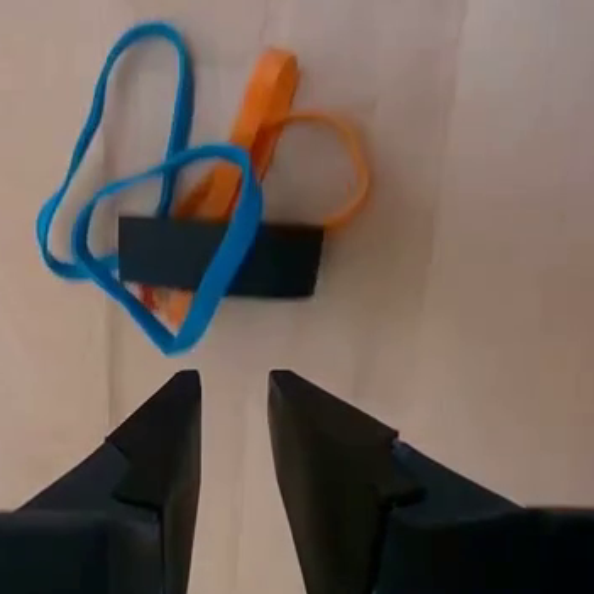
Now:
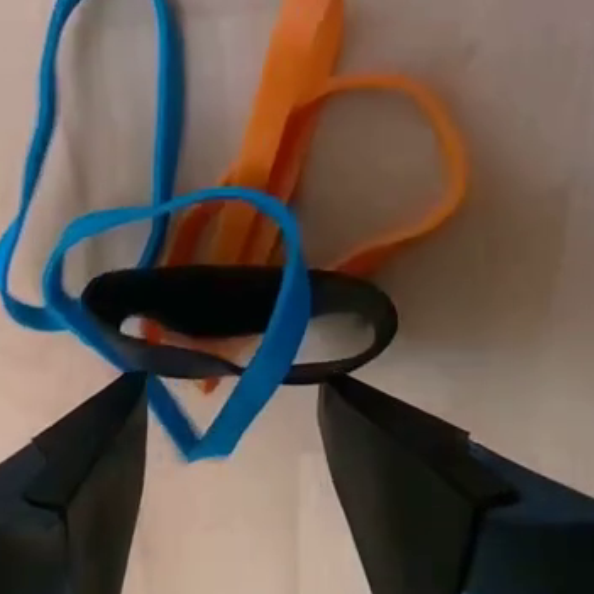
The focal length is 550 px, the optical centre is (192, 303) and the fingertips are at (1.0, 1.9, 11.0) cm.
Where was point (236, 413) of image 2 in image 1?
[197, 318]
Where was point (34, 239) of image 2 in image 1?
[70, 207]
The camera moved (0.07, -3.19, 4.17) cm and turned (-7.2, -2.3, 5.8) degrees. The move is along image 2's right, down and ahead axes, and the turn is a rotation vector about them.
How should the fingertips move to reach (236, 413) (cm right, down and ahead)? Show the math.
Same point in image 1: (197, 318)
Lens distortion: small
Without the rotation = (197, 318) rotated by (7.2, 2.3, -5.8) degrees = (217, 247)
Shift in y = 247 - 413 = -166 px
Pixels from centre = 247 - 303 = -56 px
Depth = (focal length * move down - pixels from centre * move ahead) / shift = (550 * (-3.19) - (-56) * 4.17) / (-166) = (-1754.5 - (-233.52)) / (-166) = -1520.98 / (-166) = 9.2 cm
Right of the camera = (x - centre x) * depth / focal length = (236 - 192) * 9.2 / 550 = 0.7 cm
Down from the camera = (y - centre y) * depth / focal length = (413 - 303) * 9.2 / 550 = 1.8 cm
From the fingertips = (right, down, depth) - fingertips = (0.7, 1.8, 9.2) - (1.0, 1.9, 11.0) = (-0.3, -0.1, -1.8) cm
Is that point where the fingertips would close? yes
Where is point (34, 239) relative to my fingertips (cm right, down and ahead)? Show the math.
Same point in image 1: (70, 207)
Lens distortion: small
Without the rotation = (70, 207) rotated by (7.2, 2.3, -5.8) degrees = (77, 147)
Shift in y = 147 - 239 = -92 px
Pixels from centre = 147 - 303 = -156 px
Depth = (focal length * move down - pixels from centre * move ahead) / shift = (550 * (-3.19) - (-156) * 4.17) / (-92) = (-1754.5 - (-650.52)) / (-92) = -1103.98 / (-92) = 12.0 cm
Right of the camera = (x - centre x) * depth / focal length = (34 - 192) * 12.0 / 550 = -3.4 cm
Down from the camera = (y - centre y) * depth / focal length = (239 - 303) * 12.0 / 550 = -1.4 cm
From the fingertips = (right, down, depth) - fingertips = (-3.4, -1.4, 12.0) - (1.0, 1.9, 11.0) = (-4.4, -3.3, 1.0) cm
Is that point where the fingertips would close? no
